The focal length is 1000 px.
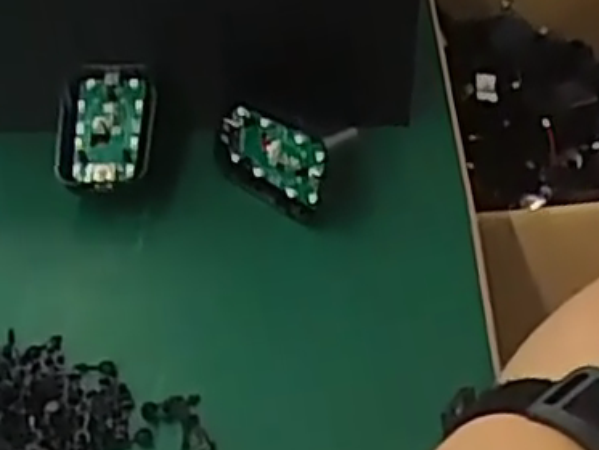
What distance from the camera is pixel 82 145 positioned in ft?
1.561

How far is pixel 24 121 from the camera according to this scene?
1.765ft

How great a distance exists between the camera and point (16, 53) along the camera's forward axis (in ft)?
1.644

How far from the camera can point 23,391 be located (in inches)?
15.17

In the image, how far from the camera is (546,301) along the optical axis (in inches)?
23.93

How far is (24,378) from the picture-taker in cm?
39.1

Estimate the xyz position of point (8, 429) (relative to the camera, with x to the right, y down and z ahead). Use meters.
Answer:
(-0.108, 0.076, 0.369)

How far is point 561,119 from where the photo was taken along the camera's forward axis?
839 millimetres

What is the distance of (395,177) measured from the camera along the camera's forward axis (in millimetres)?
474

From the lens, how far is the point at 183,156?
519 millimetres
